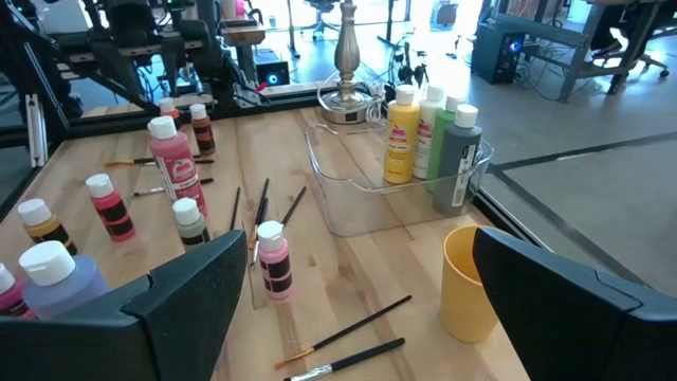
Query: From where the camera stands, is pixel 580,275 or pixel 627,155 closer?
Result: pixel 580,275
Query: Do you think pixel 670,231 or pixel 370,17 is closer to the camera?
Result: pixel 670,231
Query: Which has the lower depth value, pixel 187,221 or pixel 595,33?
Result: pixel 187,221
Query: What's the camera depth reading for pixel 482,96 in feet?
Result: 10.3
Query: Please give distance of pixel 595,33 from pixel 187,221. Answer in feet.
Result: 12.4
